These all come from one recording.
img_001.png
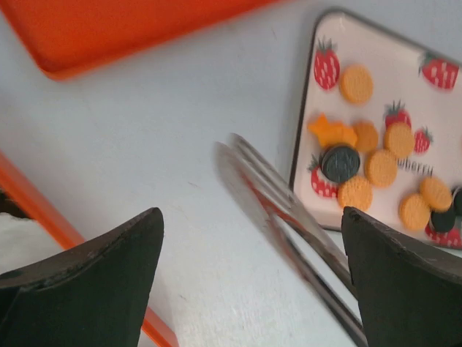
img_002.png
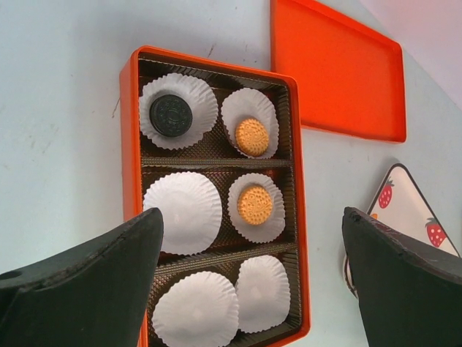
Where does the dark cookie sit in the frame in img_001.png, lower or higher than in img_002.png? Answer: lower
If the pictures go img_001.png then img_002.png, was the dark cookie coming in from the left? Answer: no
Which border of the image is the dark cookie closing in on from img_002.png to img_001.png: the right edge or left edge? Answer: right edge
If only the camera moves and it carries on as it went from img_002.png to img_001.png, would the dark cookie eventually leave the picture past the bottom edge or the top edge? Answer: the bottom edge
